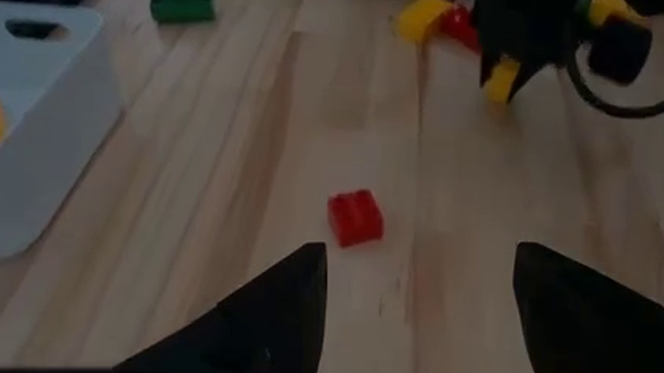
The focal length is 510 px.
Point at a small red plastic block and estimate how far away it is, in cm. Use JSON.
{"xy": [354, 214], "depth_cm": 35.6}
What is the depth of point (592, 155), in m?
0.44
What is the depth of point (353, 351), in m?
0.31
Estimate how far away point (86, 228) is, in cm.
36.2
